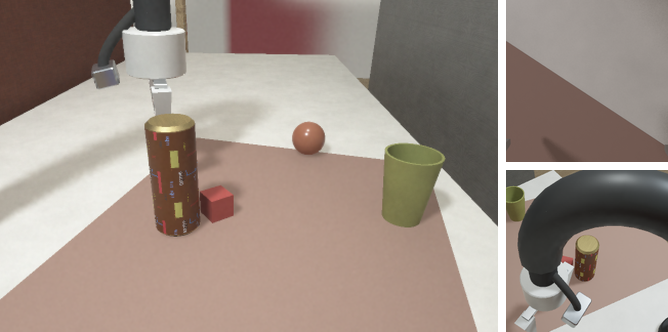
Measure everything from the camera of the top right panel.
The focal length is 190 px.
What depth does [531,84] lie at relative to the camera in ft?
0.47

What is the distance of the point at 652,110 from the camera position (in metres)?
0.15

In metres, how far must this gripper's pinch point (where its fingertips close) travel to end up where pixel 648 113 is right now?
0.06

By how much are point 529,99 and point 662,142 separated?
111 millimetres

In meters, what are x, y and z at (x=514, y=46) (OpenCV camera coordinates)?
(-0.052, -0.025, 0.139)

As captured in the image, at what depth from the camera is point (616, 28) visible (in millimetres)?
137

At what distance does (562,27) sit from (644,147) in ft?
0.37

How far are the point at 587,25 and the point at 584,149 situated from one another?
3.84 inches

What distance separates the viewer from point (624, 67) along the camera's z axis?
0.468ft

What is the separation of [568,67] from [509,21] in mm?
53

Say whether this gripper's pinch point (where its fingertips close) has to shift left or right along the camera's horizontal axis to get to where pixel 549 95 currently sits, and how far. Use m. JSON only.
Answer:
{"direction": "left", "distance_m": 0.029}

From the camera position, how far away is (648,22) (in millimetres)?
137

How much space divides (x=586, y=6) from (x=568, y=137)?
3.95 inches

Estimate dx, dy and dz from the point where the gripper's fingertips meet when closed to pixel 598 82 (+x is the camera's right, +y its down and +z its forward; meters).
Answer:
(0.009, -0.039, 0.024)

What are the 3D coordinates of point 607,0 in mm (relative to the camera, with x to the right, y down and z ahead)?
(14, -57, 134)

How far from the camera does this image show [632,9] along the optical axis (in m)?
0.14

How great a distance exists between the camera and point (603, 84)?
0.476ft

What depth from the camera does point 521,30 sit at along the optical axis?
0.450 ft

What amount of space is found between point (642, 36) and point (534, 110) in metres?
0.10

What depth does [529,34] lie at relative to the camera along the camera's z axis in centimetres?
13.8

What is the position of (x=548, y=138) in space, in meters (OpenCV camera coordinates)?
(-0.031, 0.046, 0.152)
